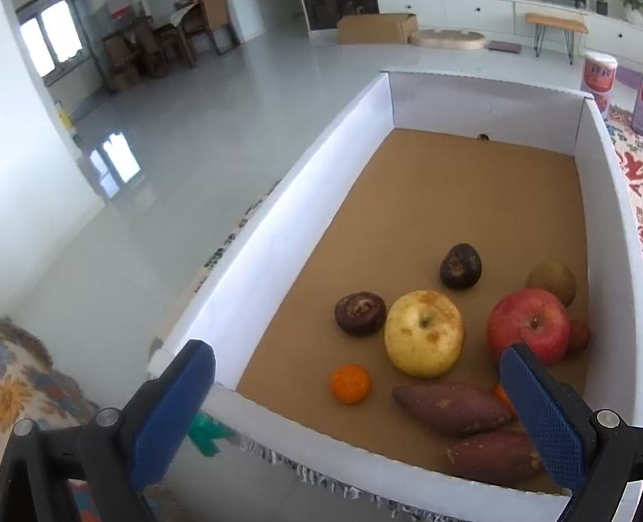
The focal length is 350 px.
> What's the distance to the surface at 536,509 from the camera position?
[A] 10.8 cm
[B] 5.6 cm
A
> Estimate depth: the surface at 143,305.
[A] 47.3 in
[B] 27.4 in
A
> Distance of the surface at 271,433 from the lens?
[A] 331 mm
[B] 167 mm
B
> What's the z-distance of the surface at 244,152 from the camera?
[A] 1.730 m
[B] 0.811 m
A
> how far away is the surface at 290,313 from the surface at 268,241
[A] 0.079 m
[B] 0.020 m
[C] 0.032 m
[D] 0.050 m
A
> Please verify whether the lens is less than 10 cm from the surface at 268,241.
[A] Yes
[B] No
B
